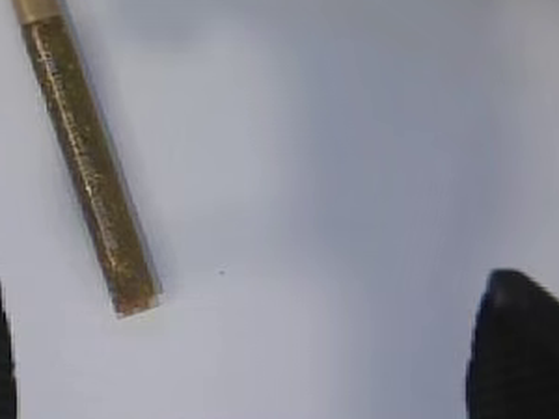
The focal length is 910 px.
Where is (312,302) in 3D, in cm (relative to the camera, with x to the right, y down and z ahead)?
(1.1, 3.0, 30.5)

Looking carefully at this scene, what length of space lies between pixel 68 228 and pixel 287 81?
0.086 meters

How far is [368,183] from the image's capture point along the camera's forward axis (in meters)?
0.300

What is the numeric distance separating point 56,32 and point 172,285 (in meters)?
0.090

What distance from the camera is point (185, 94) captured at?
293mm

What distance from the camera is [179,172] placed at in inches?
11.69

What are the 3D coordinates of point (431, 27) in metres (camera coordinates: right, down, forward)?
(0.049, -0.059, 0.294)

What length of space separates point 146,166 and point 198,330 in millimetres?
56

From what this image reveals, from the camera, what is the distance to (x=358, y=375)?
0.309 m

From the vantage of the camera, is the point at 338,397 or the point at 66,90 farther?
the point at 338,397

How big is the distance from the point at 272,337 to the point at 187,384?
0.032 metres

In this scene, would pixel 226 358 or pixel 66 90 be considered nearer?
pixel 66 90

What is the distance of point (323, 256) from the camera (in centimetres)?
30.3

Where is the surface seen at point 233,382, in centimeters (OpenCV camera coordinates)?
(-1.5, 5.6, 30.8)

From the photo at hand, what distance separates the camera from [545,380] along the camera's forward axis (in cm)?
9.9

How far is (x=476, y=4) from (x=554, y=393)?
0.712 feet

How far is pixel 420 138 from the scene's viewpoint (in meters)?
0.299

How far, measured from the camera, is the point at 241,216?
300mm

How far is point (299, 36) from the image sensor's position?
292mm

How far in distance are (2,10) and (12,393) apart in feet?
0.646
